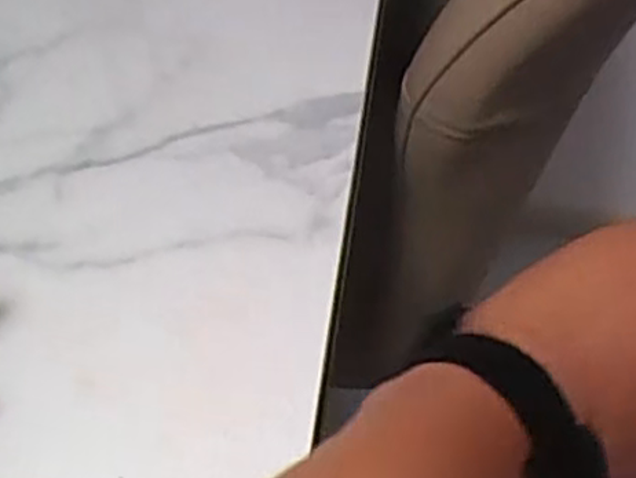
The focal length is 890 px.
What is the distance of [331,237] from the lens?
0.380 meters

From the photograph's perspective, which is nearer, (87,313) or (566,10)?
(87,313)

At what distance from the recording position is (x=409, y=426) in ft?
0.786

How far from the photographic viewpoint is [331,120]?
422 mm

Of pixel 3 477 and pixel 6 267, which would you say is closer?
pixel 3 477

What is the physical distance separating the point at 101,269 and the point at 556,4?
26.5cm

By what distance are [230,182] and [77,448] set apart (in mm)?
135

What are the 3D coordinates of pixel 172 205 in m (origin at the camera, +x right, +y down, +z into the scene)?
(-0.062, -0.014, 0.384)

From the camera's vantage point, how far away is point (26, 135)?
41.9 cm

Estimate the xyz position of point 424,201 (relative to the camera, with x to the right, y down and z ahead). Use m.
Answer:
(0.067, -0.023, 0.558)

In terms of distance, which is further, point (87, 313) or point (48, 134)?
point (48, 134)

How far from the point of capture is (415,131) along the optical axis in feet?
1.671

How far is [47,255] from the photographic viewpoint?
373 mm

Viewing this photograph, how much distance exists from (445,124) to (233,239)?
0.181 m

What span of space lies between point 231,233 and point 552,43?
0.717ft

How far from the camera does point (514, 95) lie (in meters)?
0.507

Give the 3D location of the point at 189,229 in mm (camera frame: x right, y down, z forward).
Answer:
(-54, -4, 378)

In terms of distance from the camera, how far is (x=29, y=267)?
36.7 cm

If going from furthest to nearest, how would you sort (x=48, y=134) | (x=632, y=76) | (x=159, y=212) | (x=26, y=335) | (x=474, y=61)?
(x=632, y=76)
(x=474, y=61)
(x=48, y=134)
(x=159, y=212)
(x=26, y=335)

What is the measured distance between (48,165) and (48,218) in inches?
1.34

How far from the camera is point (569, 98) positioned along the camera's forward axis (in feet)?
1.824

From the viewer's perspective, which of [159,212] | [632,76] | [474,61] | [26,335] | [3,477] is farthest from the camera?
[632,76]

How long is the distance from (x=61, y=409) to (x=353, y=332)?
30.8 centimetres
